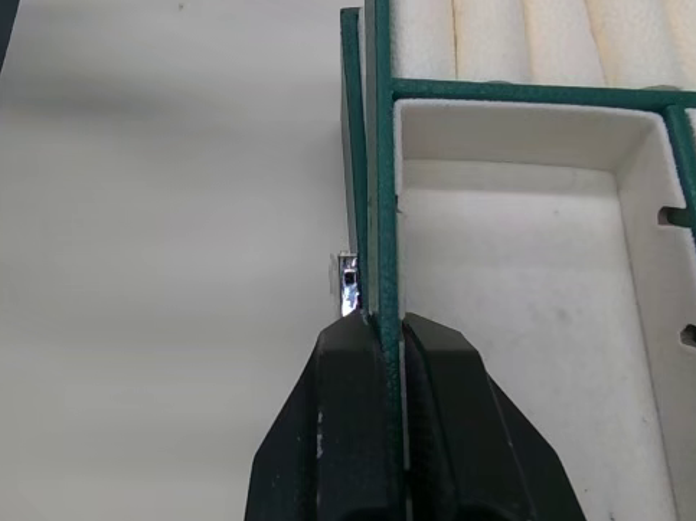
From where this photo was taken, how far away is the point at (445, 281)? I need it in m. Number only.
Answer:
0.118
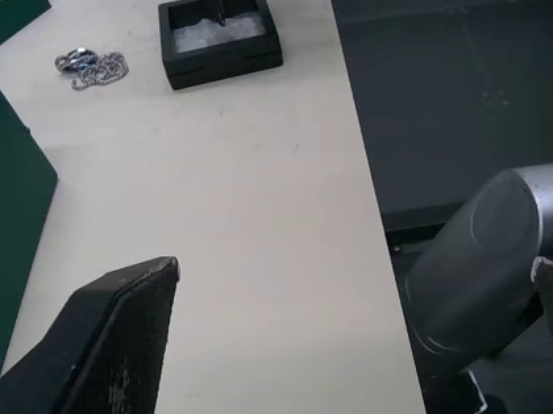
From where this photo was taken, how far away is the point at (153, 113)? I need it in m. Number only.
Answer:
0.315
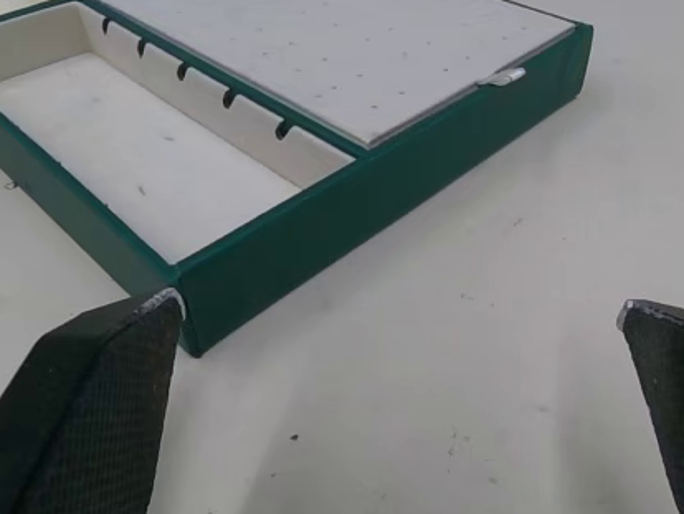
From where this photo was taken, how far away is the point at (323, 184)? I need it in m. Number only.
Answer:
0.147
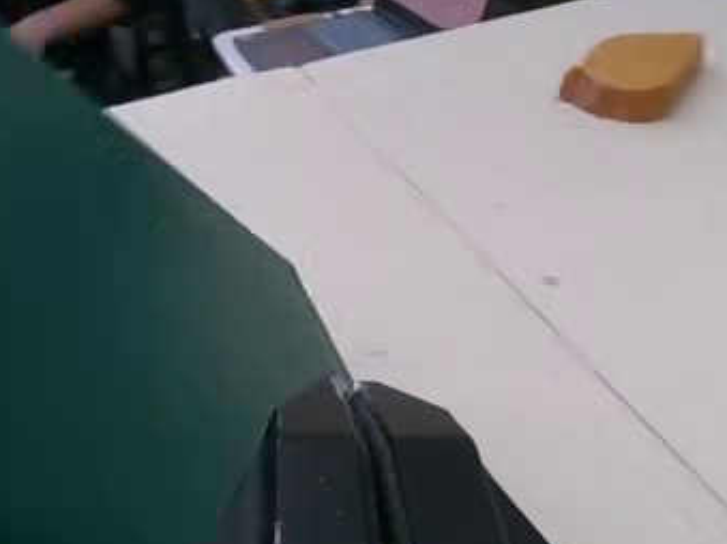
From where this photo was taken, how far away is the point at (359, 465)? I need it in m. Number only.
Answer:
0.072
